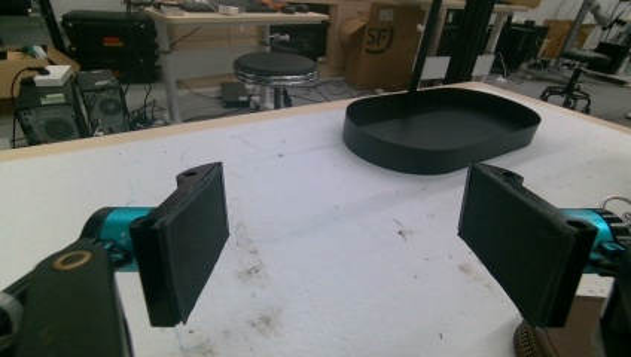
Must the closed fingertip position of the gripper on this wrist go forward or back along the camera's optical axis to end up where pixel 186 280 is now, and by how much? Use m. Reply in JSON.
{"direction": "back", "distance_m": 0.036}

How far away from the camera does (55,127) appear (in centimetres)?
114.6

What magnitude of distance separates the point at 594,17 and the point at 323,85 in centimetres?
320.9

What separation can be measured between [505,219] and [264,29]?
2.04 meters

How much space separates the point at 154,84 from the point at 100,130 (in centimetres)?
98.0

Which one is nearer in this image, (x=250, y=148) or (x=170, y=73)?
(x=250, y=148)

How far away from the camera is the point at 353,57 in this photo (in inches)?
102.18

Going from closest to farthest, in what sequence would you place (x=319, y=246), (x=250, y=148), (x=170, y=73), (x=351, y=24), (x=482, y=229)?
(x=482, y=229)
(x=319, y=246)
(x=250, y=148)
(x=170, y=73)
(x=351, y=24)

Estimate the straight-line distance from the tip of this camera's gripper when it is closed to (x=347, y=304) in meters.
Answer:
0.11

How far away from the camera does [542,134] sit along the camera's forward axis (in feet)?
1.50

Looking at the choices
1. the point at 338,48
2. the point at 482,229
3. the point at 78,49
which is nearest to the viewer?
the point at 482,229

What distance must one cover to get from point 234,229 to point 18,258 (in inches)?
5.26

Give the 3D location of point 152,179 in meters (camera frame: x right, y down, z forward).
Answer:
(-0.145, 0.002, 0.288)

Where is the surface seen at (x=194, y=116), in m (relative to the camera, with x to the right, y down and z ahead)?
(-0.717, -0.362, 1.923)

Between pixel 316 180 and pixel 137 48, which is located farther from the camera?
pixel 137 48

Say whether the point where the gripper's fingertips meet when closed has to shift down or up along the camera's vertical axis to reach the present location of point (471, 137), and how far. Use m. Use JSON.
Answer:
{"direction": "up", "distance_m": 0.060}

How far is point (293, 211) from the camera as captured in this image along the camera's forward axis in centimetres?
26.4

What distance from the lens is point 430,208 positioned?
0.28 meters

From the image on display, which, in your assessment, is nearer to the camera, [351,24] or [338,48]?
[351,24]

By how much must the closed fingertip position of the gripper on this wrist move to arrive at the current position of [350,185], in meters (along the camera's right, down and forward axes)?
(0.024, 0.001, 0.193)

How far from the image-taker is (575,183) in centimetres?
34.3

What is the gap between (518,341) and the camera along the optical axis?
0.575ft

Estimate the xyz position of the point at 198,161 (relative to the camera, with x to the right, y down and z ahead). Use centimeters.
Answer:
(-11.5, -1.6, 32.2)

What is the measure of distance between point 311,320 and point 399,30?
2601 mm

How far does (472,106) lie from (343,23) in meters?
2.33

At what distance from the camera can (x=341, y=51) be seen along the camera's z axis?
2.69m

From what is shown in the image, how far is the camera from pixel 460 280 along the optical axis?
0.21m
